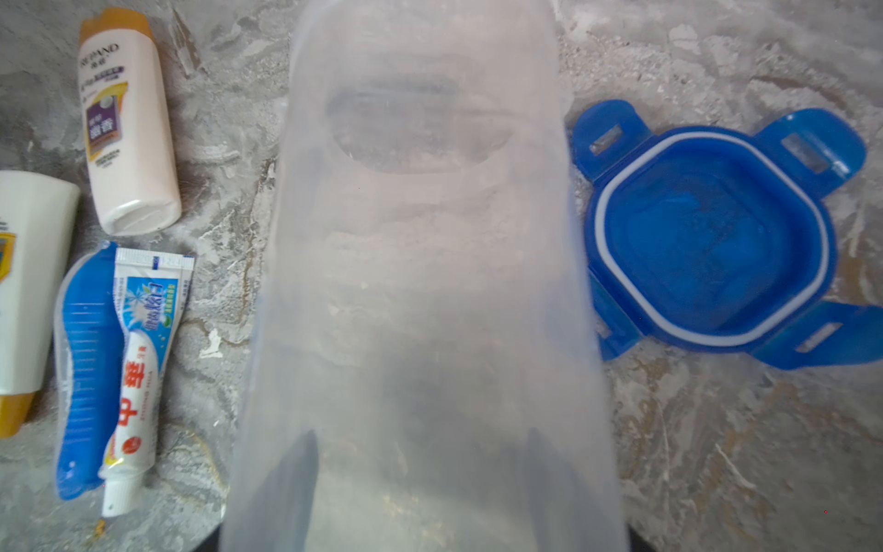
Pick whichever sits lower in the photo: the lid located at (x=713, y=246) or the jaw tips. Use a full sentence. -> In the photo, the jaw tips appear lower than the lid located at (x=713, y=246).
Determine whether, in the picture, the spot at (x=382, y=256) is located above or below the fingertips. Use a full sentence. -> The spot at (x=382, y=256) appears above the fingertips in the picture.
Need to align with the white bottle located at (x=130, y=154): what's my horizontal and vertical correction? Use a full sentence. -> Lining the jaws up with the white bottle located at (x=130, y=154) requires a translation of 149 mm left and 68 mm up.
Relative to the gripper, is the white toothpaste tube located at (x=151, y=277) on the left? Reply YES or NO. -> YES.
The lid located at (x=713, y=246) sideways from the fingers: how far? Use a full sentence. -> Seen from the wrist camera, the lid located at (x=713, y=246) is offset from the fingertips by 120 mm right.
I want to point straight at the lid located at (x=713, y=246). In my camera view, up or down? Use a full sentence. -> For the fingers to point right at the lid located at (x=713, y=246), the wrist-cam view says move up.
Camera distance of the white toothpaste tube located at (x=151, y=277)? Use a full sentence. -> Measured from the camera, the white toothpaste tube located at (x=151, y=277) is 154 mm away.
